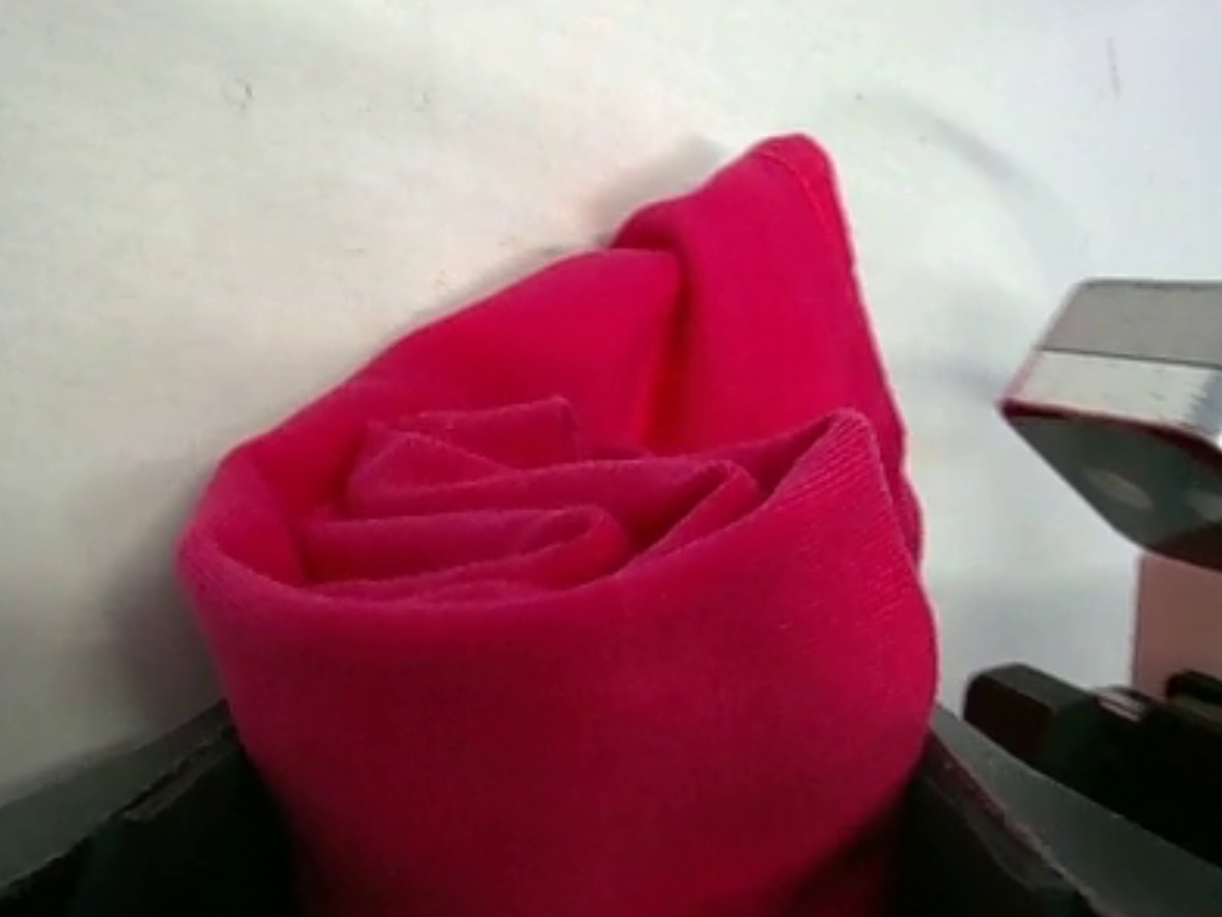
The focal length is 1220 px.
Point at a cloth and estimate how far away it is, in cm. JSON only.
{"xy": [564, 610], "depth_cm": 9.7}
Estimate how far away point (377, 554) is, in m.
0.12
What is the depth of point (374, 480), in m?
0.13
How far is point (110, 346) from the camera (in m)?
0.14
